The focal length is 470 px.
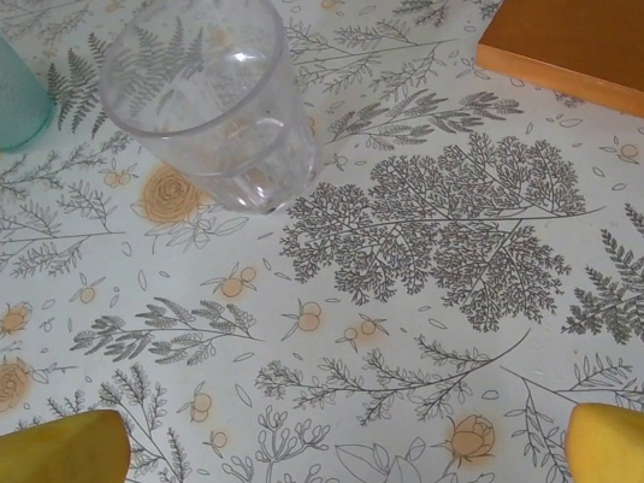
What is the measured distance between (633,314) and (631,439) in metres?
0.159

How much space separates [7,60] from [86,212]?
0.104 meters

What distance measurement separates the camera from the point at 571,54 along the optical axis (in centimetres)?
24.1

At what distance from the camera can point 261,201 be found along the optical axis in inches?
9.97

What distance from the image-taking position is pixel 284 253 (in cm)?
25.6

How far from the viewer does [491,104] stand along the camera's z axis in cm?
26.1

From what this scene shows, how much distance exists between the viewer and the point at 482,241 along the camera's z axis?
23.2cm

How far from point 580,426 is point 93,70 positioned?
1.240 feet

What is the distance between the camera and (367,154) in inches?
10.51

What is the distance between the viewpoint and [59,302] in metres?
0.278

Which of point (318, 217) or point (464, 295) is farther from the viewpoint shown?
point (318, 217)

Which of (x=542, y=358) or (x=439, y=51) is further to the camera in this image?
(x=439, y=51)

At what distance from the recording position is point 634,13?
9.48 inches

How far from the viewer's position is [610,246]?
21.6cm

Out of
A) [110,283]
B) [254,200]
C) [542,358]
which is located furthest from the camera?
[110,283]

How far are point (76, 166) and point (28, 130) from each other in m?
0.046

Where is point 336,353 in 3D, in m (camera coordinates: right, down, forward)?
(0.007, 0.055, 0.228)

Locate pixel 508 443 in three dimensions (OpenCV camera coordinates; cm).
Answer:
(8.0, 8.7, 19.5)

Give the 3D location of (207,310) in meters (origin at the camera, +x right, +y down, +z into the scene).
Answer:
(-0.061, 0.037, 0.253)

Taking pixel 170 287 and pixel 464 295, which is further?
pixel 170 287

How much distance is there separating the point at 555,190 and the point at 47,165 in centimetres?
31.8

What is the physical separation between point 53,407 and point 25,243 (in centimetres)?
10.9

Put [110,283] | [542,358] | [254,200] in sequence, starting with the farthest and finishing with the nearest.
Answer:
1. [110,283]
2. [254,200]
3. [542,358]
